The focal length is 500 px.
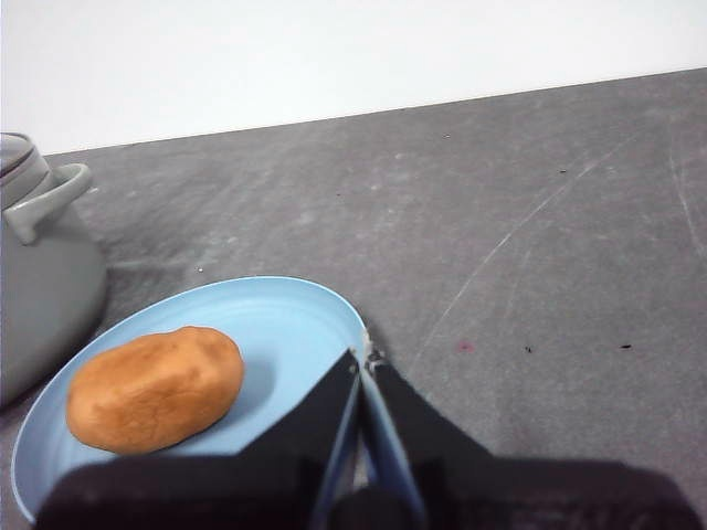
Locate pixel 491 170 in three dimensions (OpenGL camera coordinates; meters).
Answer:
(0.132, 0.096, -0.513)

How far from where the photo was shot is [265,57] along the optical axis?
0.747 m

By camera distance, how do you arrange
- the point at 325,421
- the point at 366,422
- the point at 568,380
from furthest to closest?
the point at 568,380, the point at 366,422, the point at 325,421

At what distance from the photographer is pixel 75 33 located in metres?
0.772

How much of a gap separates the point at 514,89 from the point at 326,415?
0.717 m

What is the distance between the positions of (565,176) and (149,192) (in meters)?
0.491

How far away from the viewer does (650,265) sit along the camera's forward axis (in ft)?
1.108

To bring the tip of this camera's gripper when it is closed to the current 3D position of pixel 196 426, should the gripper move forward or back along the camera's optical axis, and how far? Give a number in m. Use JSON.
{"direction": "forward", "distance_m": 0.132}

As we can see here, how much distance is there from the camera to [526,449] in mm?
240

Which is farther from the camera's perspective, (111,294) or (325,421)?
(111,294)

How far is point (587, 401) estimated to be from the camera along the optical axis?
25.7 centimetres

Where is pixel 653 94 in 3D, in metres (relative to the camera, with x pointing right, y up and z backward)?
(0.354, 0.206, -0.608)

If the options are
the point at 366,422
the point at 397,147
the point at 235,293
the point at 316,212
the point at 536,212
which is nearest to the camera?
the point at 366,422

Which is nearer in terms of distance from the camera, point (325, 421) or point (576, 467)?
point (576, 467)

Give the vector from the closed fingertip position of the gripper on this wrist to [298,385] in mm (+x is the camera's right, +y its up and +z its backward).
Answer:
(-38, -48, -165)

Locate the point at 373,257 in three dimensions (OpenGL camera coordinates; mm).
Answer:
(10, 5, -412)

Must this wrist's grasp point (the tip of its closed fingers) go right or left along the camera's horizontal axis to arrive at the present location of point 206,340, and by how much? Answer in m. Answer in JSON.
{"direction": "left", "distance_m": 0.086}

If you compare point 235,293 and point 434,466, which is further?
point 235,293

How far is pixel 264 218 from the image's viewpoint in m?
0.516

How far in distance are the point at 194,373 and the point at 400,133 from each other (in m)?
0.486

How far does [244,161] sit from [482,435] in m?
0.531

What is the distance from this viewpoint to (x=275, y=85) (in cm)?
76.9

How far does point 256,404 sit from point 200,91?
0.646 meters

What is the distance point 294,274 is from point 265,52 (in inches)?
18.45

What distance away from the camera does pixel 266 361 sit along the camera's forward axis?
1.057 ft

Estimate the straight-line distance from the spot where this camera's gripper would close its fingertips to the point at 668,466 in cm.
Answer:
17.4

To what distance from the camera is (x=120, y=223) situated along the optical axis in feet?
1.864
